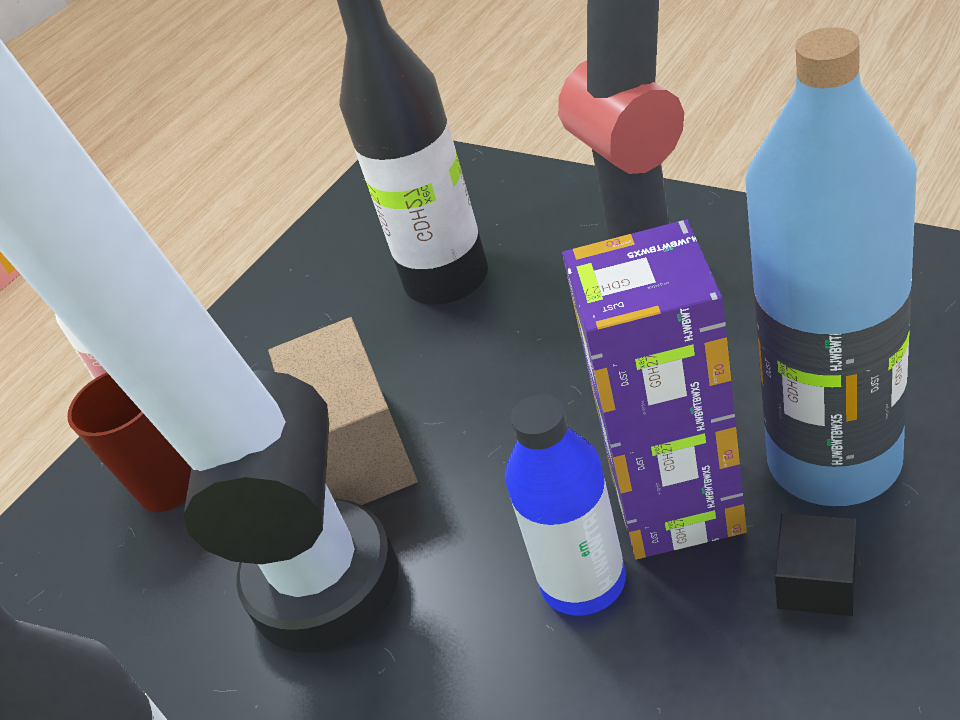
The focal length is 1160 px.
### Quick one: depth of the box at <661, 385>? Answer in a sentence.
The distance from the camera to the box at <661, 385> is 0.646 meters.

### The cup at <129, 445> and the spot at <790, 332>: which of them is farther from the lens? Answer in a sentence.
Of the cup at <129, 445> and the spot at <790, 332>, the more remote from the camera is the cup at <129, 445>.

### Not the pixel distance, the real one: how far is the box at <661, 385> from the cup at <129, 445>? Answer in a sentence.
The box at <661, 385> and the cup at <129, 445> are 0.391 meters apart.

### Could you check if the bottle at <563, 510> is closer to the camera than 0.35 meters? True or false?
False.

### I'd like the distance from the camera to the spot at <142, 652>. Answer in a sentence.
The spot at <142, 652> lies at roughly 0.787 meters from the camera.

